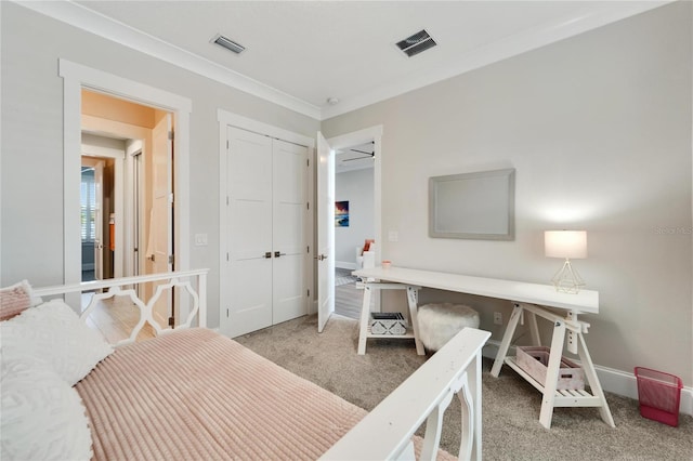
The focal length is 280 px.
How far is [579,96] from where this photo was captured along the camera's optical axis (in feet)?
6.99

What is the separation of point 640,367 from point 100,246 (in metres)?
6.91

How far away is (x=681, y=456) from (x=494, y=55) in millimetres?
2917

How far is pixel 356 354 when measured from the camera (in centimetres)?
260

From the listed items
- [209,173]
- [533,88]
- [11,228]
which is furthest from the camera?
[209,173]

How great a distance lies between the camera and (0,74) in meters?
1.78

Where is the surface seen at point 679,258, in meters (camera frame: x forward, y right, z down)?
(1.82, 2.13, 0.18)

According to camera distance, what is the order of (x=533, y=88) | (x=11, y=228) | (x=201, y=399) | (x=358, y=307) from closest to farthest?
(x=201, y=399) < (x=11, y=228) < (x=533, y=88) < (x=358, y=307)

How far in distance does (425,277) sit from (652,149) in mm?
1767

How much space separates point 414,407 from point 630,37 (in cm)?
282

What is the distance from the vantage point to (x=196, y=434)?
89cm

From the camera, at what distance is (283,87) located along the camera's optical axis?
3180mm

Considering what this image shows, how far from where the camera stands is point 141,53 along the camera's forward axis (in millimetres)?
2350

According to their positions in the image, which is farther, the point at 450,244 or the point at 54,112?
the point at 450,244

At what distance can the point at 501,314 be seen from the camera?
251 cm

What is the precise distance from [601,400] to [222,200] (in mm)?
3300

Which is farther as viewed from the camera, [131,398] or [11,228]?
[11,228]

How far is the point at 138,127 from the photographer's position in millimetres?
3377

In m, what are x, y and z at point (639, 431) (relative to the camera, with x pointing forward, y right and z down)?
(1.64, 1.69, 1.16)

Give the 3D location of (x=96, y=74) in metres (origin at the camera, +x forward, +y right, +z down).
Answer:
(2.13, -1.87, -1.17)

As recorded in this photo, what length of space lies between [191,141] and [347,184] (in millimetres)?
5184

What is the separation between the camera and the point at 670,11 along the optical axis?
1826 mm

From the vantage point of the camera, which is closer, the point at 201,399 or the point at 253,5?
the point at 201,399
